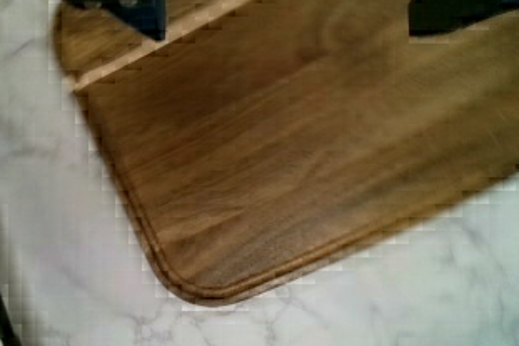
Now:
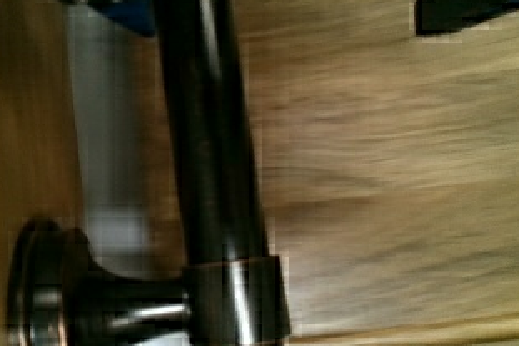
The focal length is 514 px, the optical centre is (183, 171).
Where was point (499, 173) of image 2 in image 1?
[295, 185]
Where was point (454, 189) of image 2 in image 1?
[277, 199]
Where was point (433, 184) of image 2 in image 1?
[267, 200]
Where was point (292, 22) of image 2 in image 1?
[183, 144]
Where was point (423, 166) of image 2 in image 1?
[260, 193]
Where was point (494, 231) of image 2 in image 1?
[300, 212]
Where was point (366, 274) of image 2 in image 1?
[249, 250]
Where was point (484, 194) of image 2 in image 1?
[291, 197]
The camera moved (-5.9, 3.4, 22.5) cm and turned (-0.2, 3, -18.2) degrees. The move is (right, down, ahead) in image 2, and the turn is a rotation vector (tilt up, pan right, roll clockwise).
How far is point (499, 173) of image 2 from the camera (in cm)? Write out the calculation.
Match in image 1: (295, 185)
Lens distortion: small
Corrected for the turn = (295, 185) rotated by (0.2, -3, 18.2) degrees = (258, 213)
Shift in x = 258 − 499 = -241 px
Pixels from centre = 258 − 183 = 75 px
Depth = (focal length × move right − pixels from centre × move ahead) ÷ shift = (514 × (-5.9) − 75 × 22.5) ÷ (-241) = (-3032.6 − 1687.5) ÷ (-241) = -4720.1 ÷ (-241) = 19.6 cm
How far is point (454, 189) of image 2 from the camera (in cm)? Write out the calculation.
Match in image 1: (277, 199)
Lens distortion: small
Corrected for the turn = (277, 199) rotated by (0.2, -3, 18.2) degrees = (237, 221)
Shift in x = 237 − 454 = -217 px
Pixels from centre = 237 − 183 = 54 px
Depth = (focal length × move right − pixels from centre × move ahead) ÷ shift = (514 × (-5.9) − 54 × 22.5) ÷ (-217) = (-3032.6 − 1215) ÷ (-217) = -4247.6 ÷ (-217) = 19.6 cm
